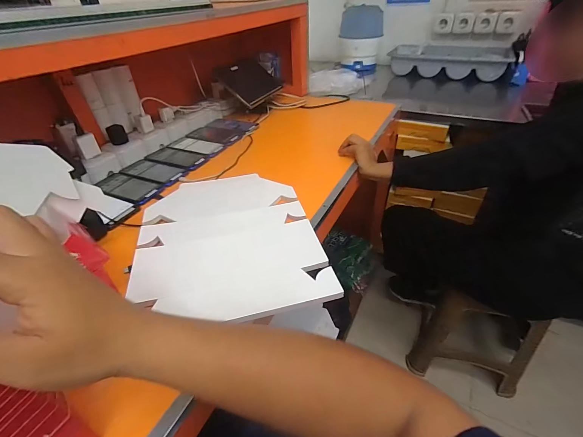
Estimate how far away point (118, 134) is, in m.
0.730
